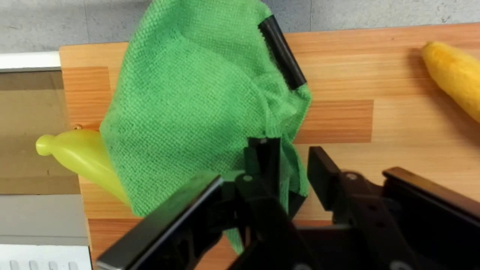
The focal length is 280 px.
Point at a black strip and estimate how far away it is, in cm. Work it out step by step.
Location: (282, 51)
Opposite edges: (264, 19), (298, 87)
Size in pixels = sqrt((298 - 264)^2 + (87 - 19)^2) = 76 px
Physical size: about 4.8 cm
Distance = focal length * physical size / size in pixels = 280 * 4.8 / 76 = 17.7 cm
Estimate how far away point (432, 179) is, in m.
0.191
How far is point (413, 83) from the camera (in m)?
0.180
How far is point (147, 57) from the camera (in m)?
0.167
